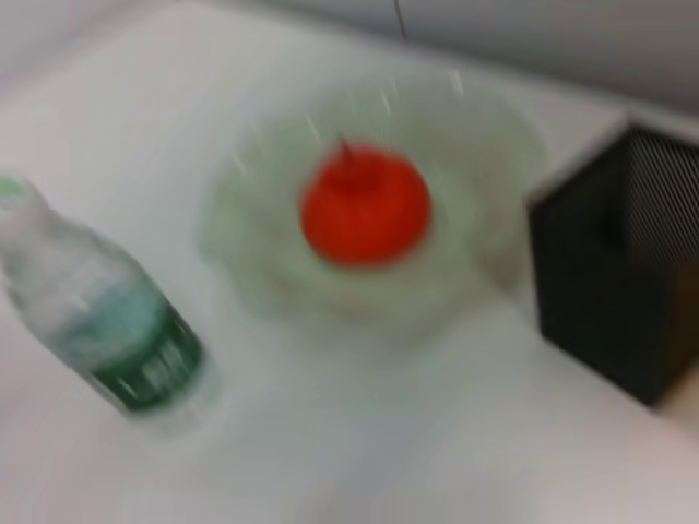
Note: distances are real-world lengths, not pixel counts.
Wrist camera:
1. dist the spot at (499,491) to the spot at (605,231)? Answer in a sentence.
The distance from the spot at (499,491) to the spot at (605,231) is 14.4 cm.
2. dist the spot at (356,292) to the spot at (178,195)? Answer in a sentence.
The distance from the spot at (356,292) to the spot at (178,195) is 19.7 cm.
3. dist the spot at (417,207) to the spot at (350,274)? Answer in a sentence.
The distance from the spot at (417,207) to the spot at (350,274) is 6.0 cm.
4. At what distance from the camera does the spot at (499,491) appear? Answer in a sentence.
From the lens, the spot at (499,491) is about 31.5 cm away.
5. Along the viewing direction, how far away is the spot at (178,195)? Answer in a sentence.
In this image, the depth of the spot at (178,195) is roughly 53.1 cm.
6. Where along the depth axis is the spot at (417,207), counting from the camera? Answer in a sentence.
The z-distance from the camera to the spot at (417,207) is 41.8 cm.
